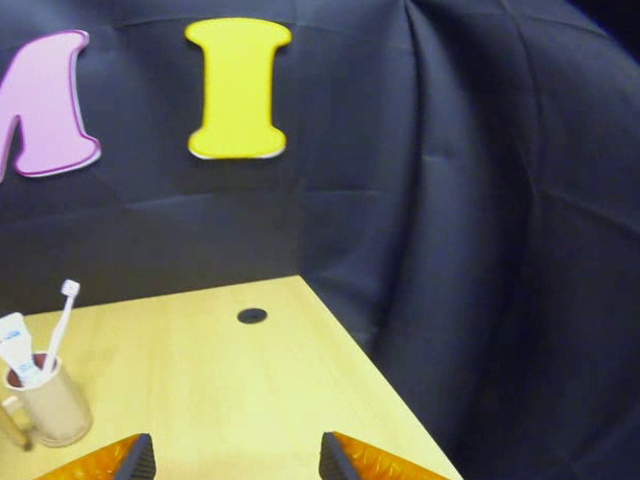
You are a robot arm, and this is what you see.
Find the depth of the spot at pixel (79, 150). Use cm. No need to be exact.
43 cm

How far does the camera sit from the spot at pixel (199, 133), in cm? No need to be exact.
51 cm

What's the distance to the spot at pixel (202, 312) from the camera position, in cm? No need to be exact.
57 cm

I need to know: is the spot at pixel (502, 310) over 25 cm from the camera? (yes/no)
Yes

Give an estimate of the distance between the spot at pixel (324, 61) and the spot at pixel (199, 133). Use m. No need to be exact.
0.28 m

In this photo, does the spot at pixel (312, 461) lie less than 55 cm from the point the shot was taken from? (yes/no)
Yes

